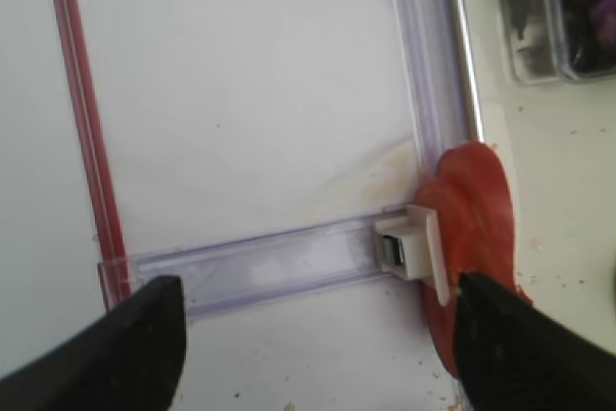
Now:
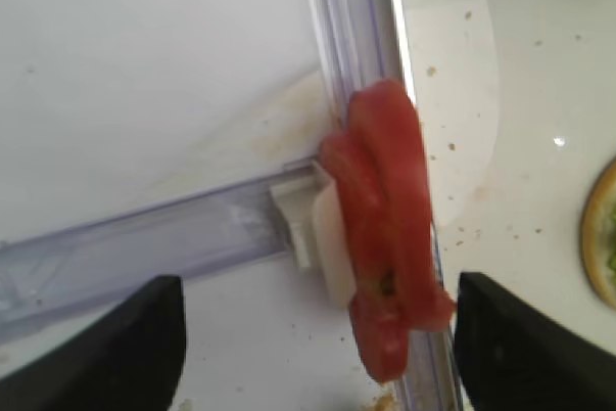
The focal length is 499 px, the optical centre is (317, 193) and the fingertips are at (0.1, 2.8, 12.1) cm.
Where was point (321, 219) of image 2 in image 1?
[431, 234]
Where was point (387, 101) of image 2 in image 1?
[477, 153]
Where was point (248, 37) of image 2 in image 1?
[364, 113]
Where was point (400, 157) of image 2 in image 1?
[491, 188]
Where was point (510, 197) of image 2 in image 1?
[558, 251]
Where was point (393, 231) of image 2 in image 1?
[485, 246]
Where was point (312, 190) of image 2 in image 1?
[406, 225]
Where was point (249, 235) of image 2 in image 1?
[353, 261]
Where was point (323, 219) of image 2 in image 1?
[432, 235]
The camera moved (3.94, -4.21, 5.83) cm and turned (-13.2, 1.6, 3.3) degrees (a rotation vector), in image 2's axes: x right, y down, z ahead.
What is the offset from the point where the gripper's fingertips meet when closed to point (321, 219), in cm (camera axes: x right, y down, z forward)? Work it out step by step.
In image 1: (431, 234)
Lens distortion: small
Corrected for the turn = (431, 234) rotated by (13.2, -1.6, -3.3) degrees = (416, 112)
Parallax in y = 112 − 219 = -107 px
Pixels from centre = 112 − 193 = -81 px
Depth = (focal length × move down − pixels from centre × move ahead) ÷ parallax = (499 × (-4.21) − (-81) × 5.83) ÷ (-107) = (-2100.79 − (-472.23)) ÷ (-107) = -1628.56 ÷ (-107) = 15.2 cm
Right of the camera = (x − centre x) × depth ÷ focal length = (321 − 317) × 15.2 ÷ 499 = 0.1 cm
Down from the camera = (y − centre y) × depth ÷ focal length = (219 − 193) × 15.2 ÷ 499 = 0.8 cm
Offset = (right, down, depth) − fingertips = (0.1, 0.8, 15.2) − (0.1, 2.8, 12.1) = (0.0, -2.0, 3.1) cm
Between the fingers? no
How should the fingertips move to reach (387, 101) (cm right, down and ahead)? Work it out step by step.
In image 1: (477, 153)
Lens distortion: small
Corrected for the turn = (477, 153) rotated by (13.2, -1.6, -3.3) degrees = (463, 25)
Parallax in x = 463 − 387 = 76 px
Pixels from centre = 463 − 317 = 146 px
Depth = (focal length × move right − pixels from centre × move ahead) ÷ parallax = (499 × 3.94 − 146 × 5.83) ÷ 76 = (1966.06 − 851.18) ÷ 76 = 1114.88 ÷ 76 = 14.7 cm
Right of the camera = (x − centre x) × depth ÷ focal length = (387 − 317) × 14.7 ÷ 499 = 2.1 cm
Down from the camera = (y − centre y) × depth ÷ focal length = (101 − 193) × 14.7 ÷ 499 = -2.7 cm
Offset = (right, down, depth) − fingertips = (2.1, -2.7, 14.7) − (0.1, 2.8, 12.1) = (2.0, -5.5, 2.6) cm
Between the fingers? no
